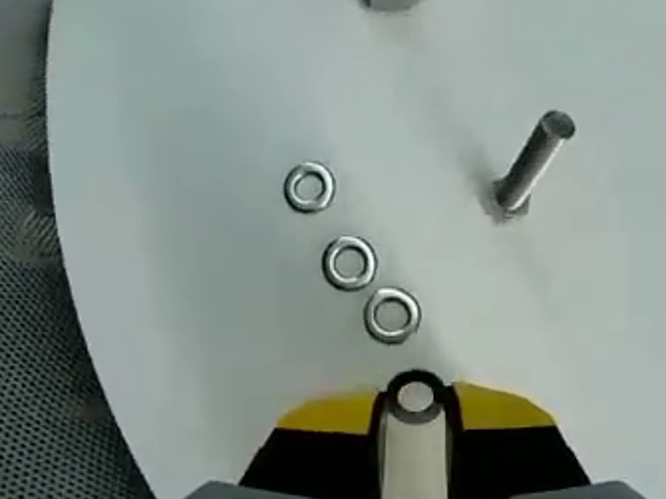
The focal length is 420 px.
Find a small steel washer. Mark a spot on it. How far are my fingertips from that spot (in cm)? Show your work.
Where the fingertips would meet: pixel (431, 375), depth ≈ 12.8 cm
Small steel washer: pixel (346, 243), depth ≈ 14.9 cm
Ahead = object depth - fingertip depth = 14.9 - 12.8 = 2.1 cm
Right of the fingertips ≈ -2.9 cm
Down from the fingertips ≈ -4.1 cm
Distance = √(ahead² + right² + down²) = √(2.1² + (-2.9)² + (-4.1)²) = 5.4 cm
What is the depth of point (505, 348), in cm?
13.7
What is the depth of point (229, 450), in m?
0.126
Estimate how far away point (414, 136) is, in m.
0.162
